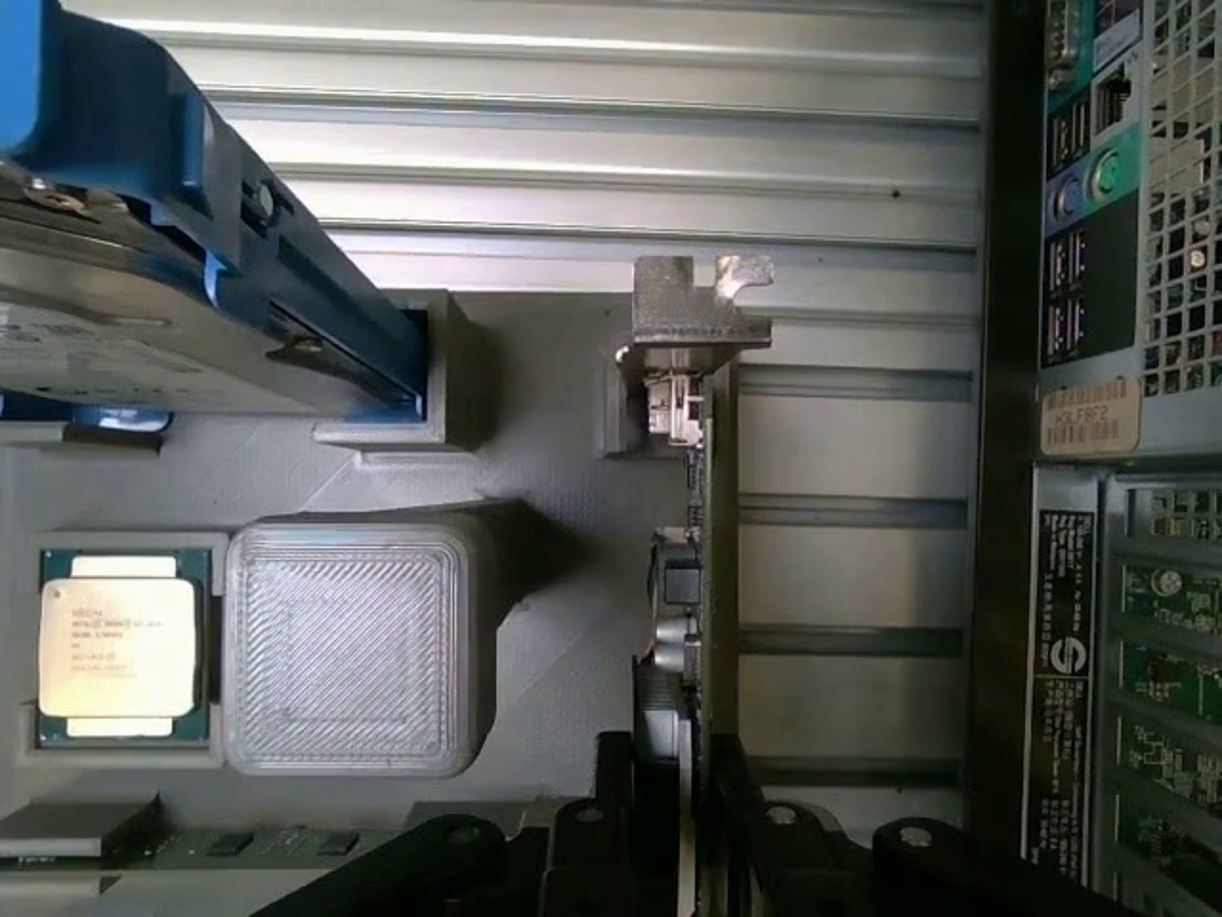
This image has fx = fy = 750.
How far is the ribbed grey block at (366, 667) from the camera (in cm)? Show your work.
True size: about 2.8 cm
Edge pixels: (365, 774), (368, 512)
Apparent size = sqrt((368 - 365)^2 + (774 - 512)^2) = 262 px
Distance from the camera = focal length * true size / apparent size = 750 * 2.8 / 262 = 8.0 cm
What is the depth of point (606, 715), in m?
0.22
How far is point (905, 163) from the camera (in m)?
0.23
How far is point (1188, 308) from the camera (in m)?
0.16
